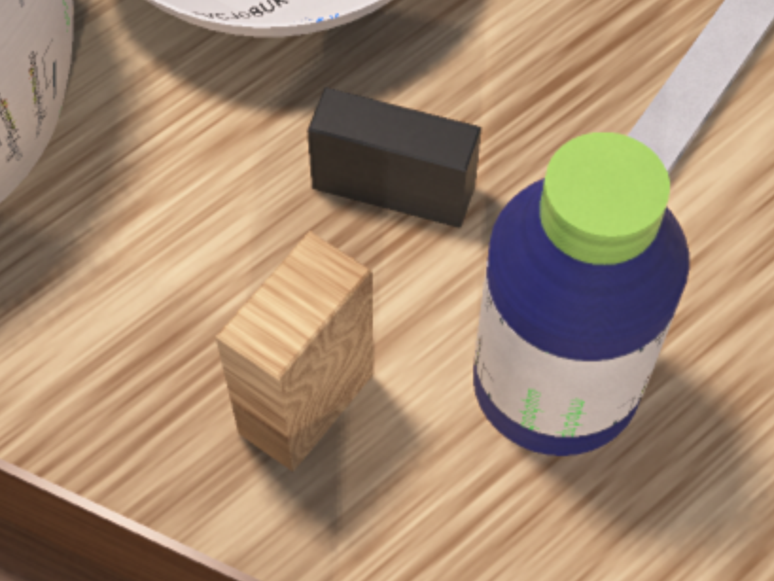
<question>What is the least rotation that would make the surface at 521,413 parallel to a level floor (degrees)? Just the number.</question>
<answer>90</answer>
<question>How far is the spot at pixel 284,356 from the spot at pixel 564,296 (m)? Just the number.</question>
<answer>0.07</answer>
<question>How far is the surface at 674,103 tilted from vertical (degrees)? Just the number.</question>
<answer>90</answer>
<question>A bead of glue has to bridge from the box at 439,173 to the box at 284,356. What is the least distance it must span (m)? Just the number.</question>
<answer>0.05</answer>
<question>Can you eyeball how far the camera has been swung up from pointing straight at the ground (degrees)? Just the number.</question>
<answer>30</answer>
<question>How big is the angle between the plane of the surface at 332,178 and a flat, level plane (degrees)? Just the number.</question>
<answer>90</answer>
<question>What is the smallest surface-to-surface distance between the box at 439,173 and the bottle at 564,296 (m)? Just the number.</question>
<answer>0.03</answer>
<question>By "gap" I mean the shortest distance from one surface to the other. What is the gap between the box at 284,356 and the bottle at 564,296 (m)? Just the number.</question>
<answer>0.03</answer>
